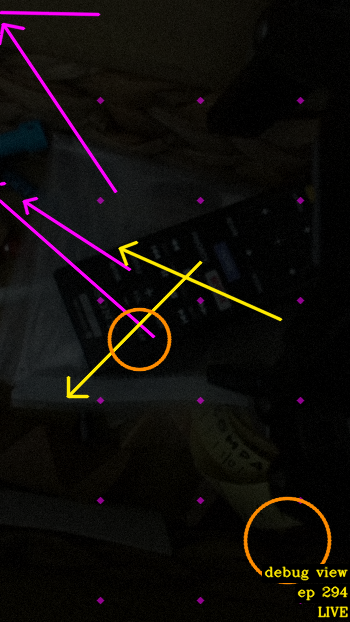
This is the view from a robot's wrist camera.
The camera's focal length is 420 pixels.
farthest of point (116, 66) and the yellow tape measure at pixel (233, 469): Point (116, 66)
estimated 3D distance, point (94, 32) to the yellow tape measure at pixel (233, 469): 158 millimetres
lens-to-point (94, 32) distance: 151 millimetres
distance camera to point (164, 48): 152 millimetres
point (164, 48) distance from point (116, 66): 21 millimetres
